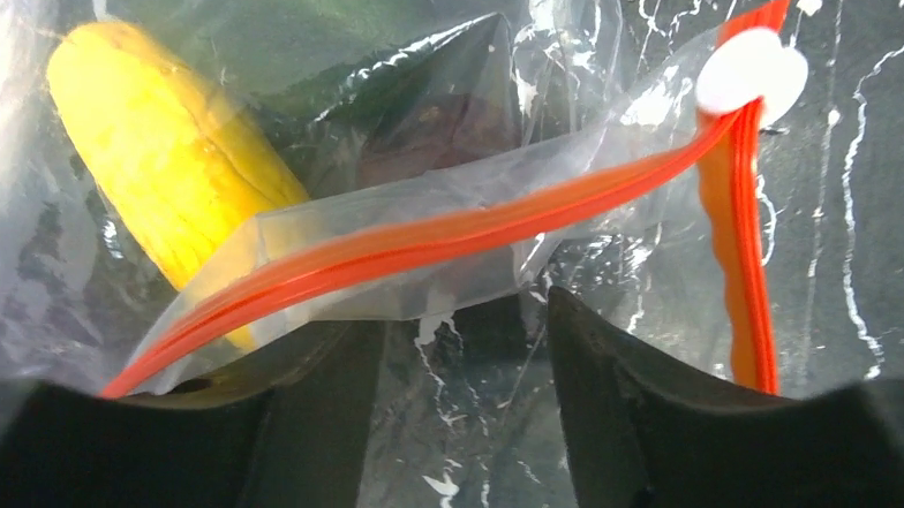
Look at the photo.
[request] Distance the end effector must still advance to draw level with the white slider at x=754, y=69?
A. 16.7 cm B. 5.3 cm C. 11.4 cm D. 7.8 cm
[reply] B
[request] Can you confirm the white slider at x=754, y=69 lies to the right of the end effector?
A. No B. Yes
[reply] B
